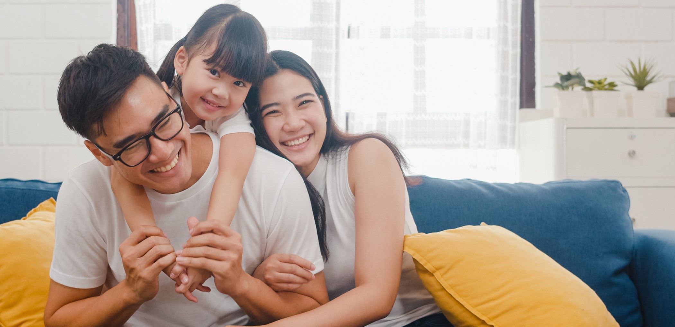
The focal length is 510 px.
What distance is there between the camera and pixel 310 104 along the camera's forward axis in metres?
1.44

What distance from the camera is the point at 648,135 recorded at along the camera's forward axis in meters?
2.42

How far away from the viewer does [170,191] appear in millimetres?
1198

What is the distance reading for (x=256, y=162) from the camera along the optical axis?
4.29 feet

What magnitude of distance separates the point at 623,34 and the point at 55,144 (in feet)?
10.7

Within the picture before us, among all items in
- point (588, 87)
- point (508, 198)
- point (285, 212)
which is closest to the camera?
point (285, 212)

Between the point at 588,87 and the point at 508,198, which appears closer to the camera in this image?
the point at 508,198

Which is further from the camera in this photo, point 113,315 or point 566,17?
point 566,17

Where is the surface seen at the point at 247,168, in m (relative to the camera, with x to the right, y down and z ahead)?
(-0.22, 0.01, 1.21)

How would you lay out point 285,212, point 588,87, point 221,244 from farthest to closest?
point 588,87
point 285,212
point 221,244

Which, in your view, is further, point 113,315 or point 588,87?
point 588,87

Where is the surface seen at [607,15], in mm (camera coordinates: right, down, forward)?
(1551, -848, 2904)

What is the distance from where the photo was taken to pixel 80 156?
2795 millimetres

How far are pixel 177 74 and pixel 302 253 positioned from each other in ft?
2.07

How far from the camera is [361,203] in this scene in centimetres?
133

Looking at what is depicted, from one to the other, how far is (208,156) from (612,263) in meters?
1.29

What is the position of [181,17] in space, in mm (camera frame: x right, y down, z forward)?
(-868, -809, 2816)

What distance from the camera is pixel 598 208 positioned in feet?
5.47

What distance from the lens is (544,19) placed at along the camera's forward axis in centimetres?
290

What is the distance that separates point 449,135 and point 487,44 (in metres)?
0.56

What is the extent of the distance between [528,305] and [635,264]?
0.69 metres

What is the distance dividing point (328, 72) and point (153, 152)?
6.12 feet

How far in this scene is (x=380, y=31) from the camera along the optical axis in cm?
283
